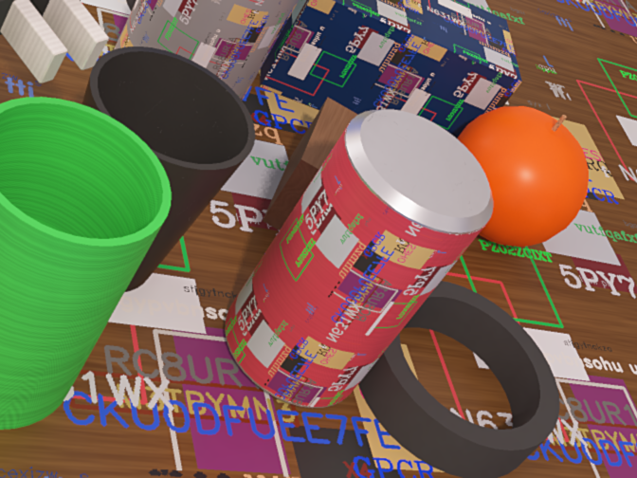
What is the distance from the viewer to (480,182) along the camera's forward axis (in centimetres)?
47.0

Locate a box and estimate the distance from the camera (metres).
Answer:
(395,59), 0.656 metres

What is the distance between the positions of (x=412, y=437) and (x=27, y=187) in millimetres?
200

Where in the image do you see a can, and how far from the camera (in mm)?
[357, 257], 455 mm

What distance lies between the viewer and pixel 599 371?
2.083 feet

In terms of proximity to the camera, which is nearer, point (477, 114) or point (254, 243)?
point (254, 243)

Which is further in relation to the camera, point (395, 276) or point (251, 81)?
point (251, 81)

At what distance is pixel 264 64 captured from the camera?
0.673 m

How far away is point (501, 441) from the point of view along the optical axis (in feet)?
1.717

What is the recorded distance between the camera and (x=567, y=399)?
605 mm

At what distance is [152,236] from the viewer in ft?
1.299

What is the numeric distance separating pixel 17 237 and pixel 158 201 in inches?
2.16

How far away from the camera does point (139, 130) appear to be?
0.513m

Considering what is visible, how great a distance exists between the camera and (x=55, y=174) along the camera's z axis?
1.437 ft

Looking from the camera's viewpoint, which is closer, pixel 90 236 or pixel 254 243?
pixel 90 236

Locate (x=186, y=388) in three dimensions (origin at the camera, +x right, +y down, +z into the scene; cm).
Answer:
(-5.4, 6.1, 49.3)

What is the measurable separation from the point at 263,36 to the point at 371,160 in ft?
0.445

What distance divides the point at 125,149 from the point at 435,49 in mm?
274

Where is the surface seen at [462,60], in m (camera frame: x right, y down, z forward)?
(0.079, -0.099, 0.658)
